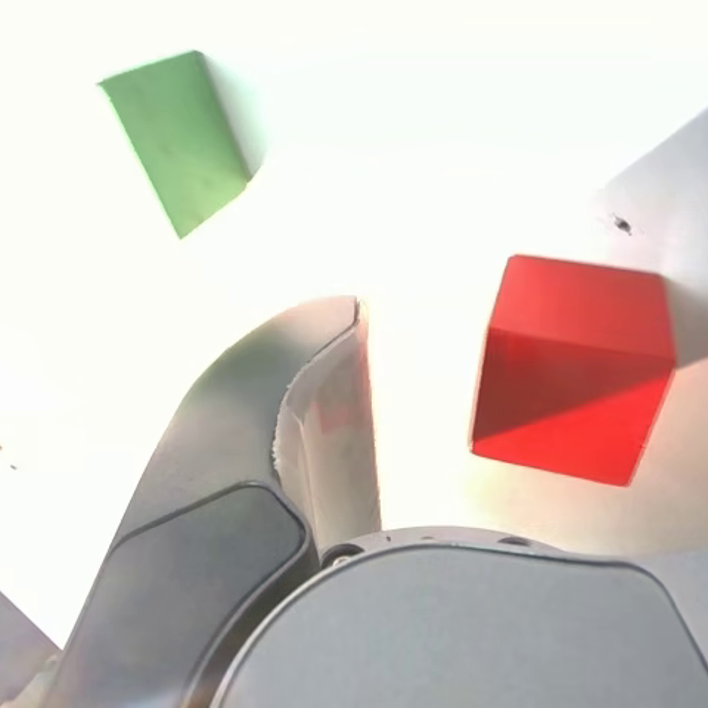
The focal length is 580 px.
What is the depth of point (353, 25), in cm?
13.7
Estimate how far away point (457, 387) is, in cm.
18.9
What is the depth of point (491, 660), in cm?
5.1
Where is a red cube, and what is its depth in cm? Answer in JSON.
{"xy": [575, 370], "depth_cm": 11.6}
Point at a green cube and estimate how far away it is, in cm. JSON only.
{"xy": [179, 140], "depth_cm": 14.3}
